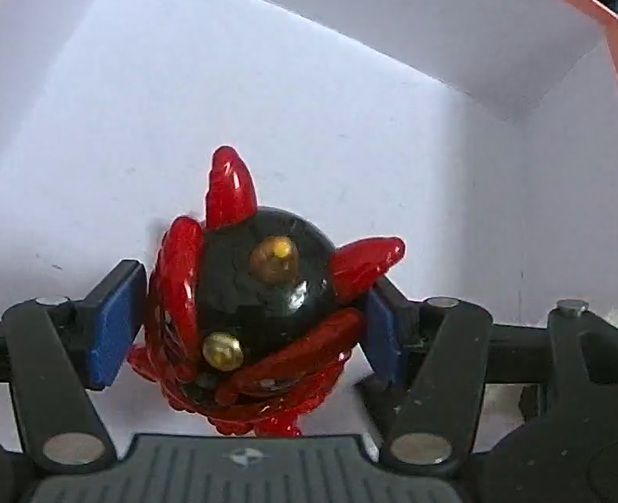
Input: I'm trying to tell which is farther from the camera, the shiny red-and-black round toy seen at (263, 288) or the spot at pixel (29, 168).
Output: the spot at pixel (29, 168)
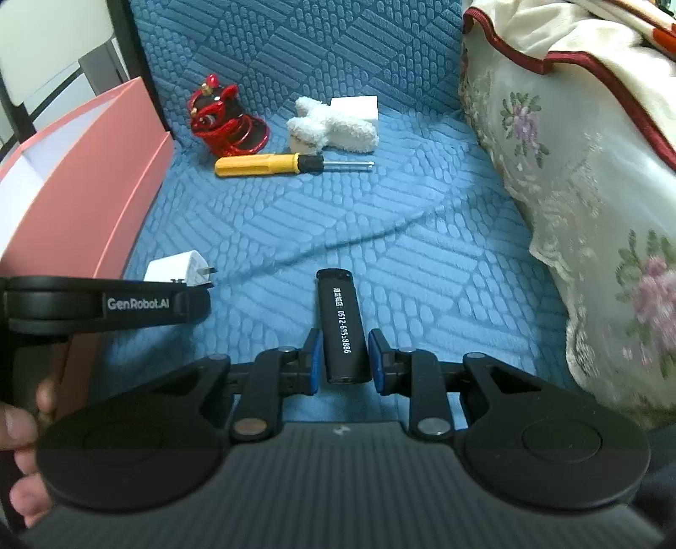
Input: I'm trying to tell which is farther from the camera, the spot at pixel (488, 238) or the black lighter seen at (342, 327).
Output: the spot at pixel (488, 238)
